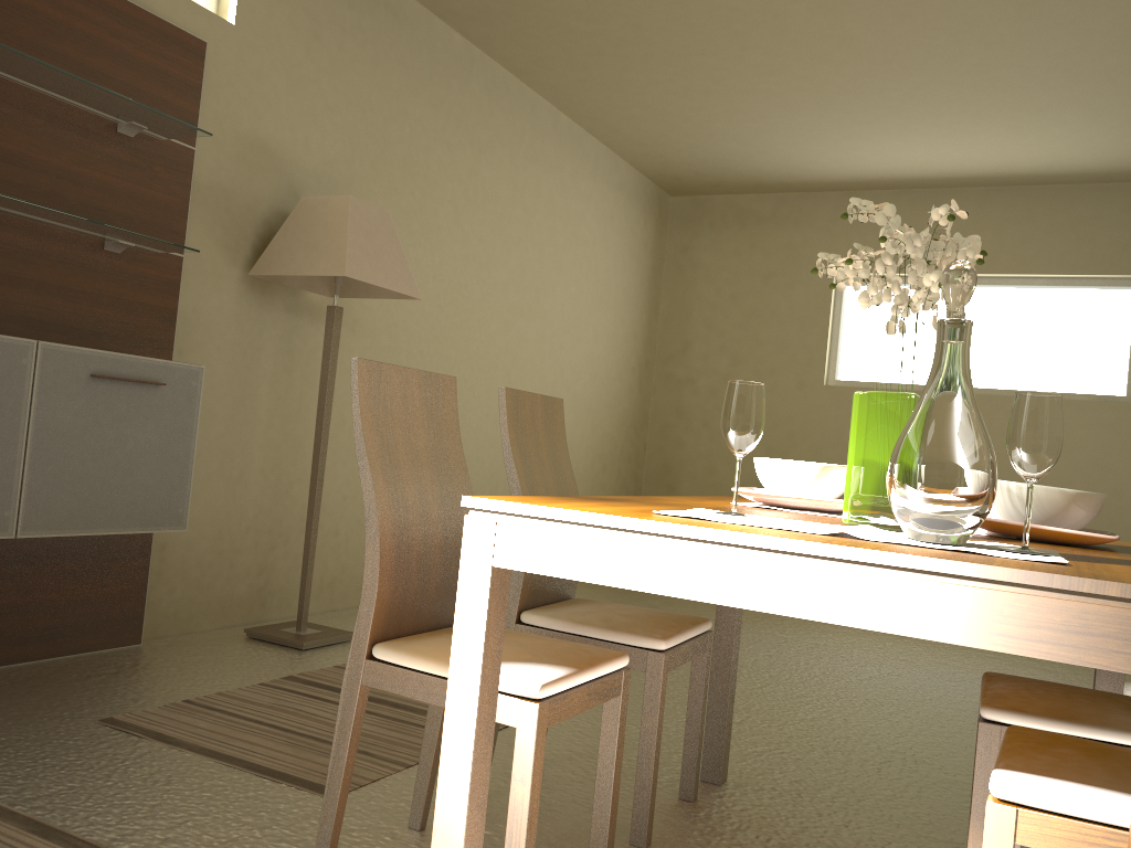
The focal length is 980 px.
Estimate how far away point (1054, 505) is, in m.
1.89
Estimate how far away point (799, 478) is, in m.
2.20
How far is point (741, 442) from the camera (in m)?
1.66
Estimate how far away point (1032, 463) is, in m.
1.39
